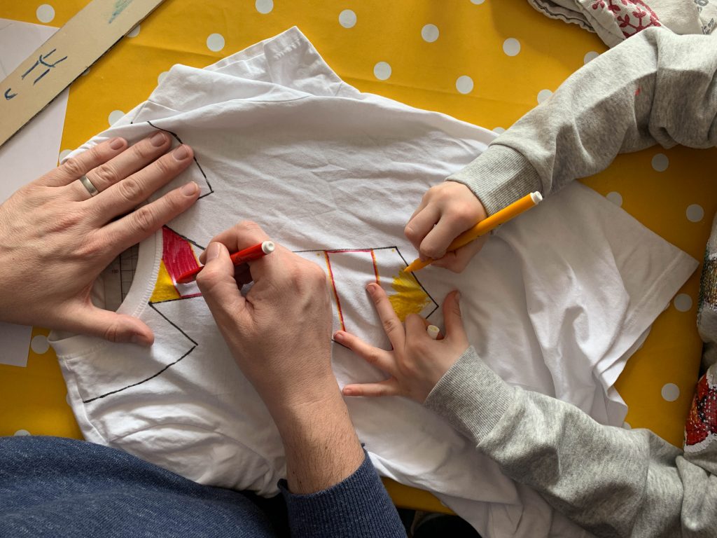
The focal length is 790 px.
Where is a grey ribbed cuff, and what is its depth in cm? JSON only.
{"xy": [471, 396], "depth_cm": 54.8}
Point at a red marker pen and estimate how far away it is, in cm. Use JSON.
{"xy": [235, 260], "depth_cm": 52.5}
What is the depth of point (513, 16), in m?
0.611
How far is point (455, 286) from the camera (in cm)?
58.1
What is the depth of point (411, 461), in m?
0.570
